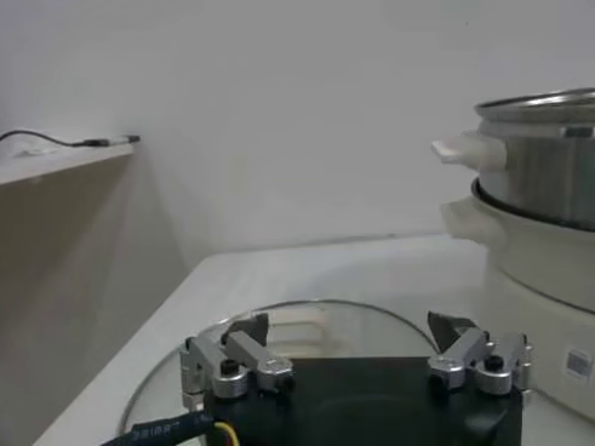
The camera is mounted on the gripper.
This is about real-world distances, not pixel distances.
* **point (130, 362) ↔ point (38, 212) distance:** 45.9 cm
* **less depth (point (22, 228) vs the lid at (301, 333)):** the lid at (301, 333)
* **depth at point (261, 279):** 59.1 cm
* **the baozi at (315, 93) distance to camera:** not in the image
